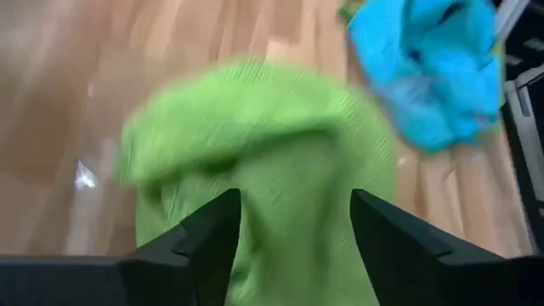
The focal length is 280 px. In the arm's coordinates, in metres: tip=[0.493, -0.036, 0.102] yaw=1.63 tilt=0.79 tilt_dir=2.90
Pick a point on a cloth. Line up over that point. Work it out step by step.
Cloth: at (431, 67)
Spot straight below the gripper: (246, 235)
Offset right in the picture ~ 0.188 m
Offset up in the picture ~ 0.173 m
Picture right, in the arm's axes = (cos(yaw), sin(yaw)) = (cos(1.63), sin(1.63)) = (-0.059, 0.998)
Picture up, in the arm's axes = (-sin(yaw), cos(yaw)) = (-0.998, -0.059)
Move = offset right * picture right + offset up * picture up = 0.188 * (-0.059, 0.998) + 0.173 * (-0.998, -0.059) = (-0.184, 0.177) m
Goal = tip + move = (0.493, -0.036) + (-0.184, 0.177) = (0.309, 0.141) m
Length of the move = sqrt((-0.184)**2 + 0.177**2) = 0.255 m
Lined up before moving (within 0.02 m)? 0.255 >= 0.02, so no
